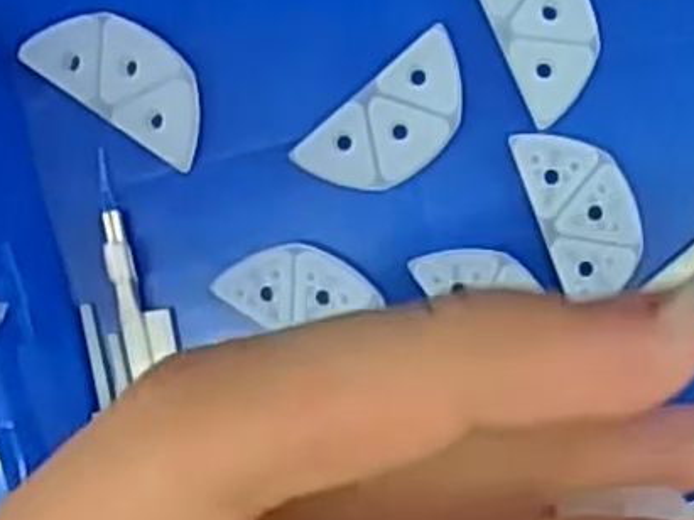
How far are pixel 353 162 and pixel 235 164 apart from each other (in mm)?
25

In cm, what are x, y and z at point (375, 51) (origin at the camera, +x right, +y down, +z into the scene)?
(0.6, -4.3, 23.9)

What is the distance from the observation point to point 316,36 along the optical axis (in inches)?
9.56

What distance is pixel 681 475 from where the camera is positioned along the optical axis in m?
0.142

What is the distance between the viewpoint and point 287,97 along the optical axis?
242mm

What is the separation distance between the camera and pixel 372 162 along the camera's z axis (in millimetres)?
233

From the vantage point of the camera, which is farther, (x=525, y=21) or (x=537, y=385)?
(x=525, y=21)

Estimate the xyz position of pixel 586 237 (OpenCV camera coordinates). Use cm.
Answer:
(4.9, -0.5, 22.8)

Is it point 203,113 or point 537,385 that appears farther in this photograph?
point 203,113

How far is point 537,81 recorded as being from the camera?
0.230 m

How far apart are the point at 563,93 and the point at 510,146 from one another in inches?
0.60

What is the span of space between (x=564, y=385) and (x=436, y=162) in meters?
0.125

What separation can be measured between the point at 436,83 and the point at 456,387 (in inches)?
5.12

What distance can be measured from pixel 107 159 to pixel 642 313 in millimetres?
152

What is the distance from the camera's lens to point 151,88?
0.779 ft

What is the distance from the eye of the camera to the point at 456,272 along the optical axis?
0.231 m

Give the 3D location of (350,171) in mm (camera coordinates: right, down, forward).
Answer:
(1, -18, 234)

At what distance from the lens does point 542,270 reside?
231mm

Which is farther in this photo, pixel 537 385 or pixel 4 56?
pixel 4 56

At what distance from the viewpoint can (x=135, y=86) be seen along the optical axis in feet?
0.780

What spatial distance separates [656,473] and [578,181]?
0.096 m
